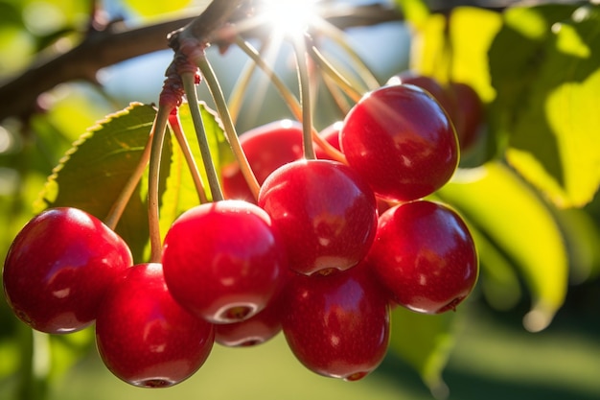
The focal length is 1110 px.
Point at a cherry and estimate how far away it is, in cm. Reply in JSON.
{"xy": [150, 331], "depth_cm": 18.5}
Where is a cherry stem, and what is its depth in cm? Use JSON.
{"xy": [155, 182], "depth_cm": 19.7}
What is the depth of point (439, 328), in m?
0.292
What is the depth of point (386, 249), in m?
0.200
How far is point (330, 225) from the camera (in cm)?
18.6
